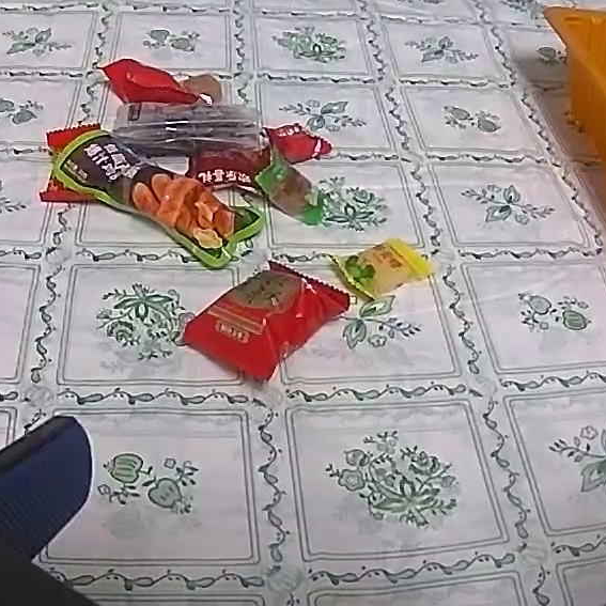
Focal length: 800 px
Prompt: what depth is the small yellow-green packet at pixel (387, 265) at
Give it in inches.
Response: 15.9 in.

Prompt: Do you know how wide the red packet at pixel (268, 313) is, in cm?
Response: 3.8 cm.

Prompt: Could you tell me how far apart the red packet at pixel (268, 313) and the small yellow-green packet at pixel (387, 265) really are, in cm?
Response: 8.2 cm.

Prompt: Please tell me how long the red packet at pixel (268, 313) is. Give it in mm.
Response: 57 mm.

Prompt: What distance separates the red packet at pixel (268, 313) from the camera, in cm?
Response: 34.4 cm.

